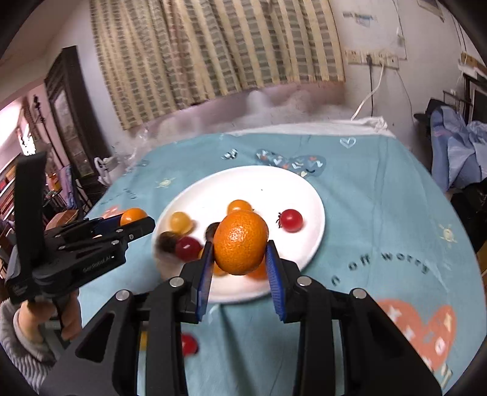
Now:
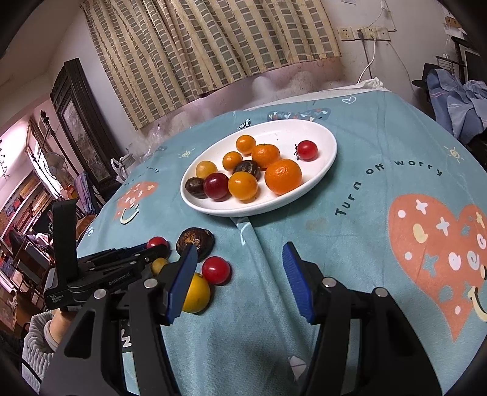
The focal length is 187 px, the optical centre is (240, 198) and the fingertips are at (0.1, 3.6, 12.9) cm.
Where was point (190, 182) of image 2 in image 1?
[162, 235]
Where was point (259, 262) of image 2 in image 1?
[222, 346]
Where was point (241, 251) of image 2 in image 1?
[207, 329]
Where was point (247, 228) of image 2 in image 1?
[215, 311]
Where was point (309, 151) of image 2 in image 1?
[293, 222]
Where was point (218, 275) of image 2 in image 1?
[186, 348]
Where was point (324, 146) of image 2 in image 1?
[310, 216]
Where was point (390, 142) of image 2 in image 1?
[385, 222]
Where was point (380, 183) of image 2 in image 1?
[360, 281]
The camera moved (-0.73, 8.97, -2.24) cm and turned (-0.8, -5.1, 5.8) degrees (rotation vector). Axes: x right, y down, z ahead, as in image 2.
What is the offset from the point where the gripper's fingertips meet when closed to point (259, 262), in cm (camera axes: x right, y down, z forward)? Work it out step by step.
Same point in image 1: (222, 346)
Lens distortion: too large to triangulate
Depth by eye ≈ 17.5 cm
Right of the camera ≈ 1.8 cm
Down from the camera ≈ 6.2 cm
Offset = (right, down, depth) - fingertips = (1.8, 6.2, 17.5) - (0.1, 3.6, 12.9) = (1.7, 2.6, 4.6) cm
Between the fingers? no
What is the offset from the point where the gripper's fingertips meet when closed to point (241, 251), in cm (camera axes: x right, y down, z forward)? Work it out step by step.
Same point in image 1: (207, 329)
Lens distortion: too large to triangulate
Depth by eye ≈ 20.2 cm
Right of the camera = (x - centre x) * depth / focal length = (241 - 240) * 20.2 / 187 = 0.1 cm
Down from the camera = (y - centre y) * depth / focal length = (251 - 198) * 20.2 / 187 = 5.7 cm
Offset = (right, down, depth) - fingertips = (0.1, 5.7, 20.2) - (0.1, 3.6, 12.9) = (0.0, 2.1, 7.3) cm
Between the fingers? no
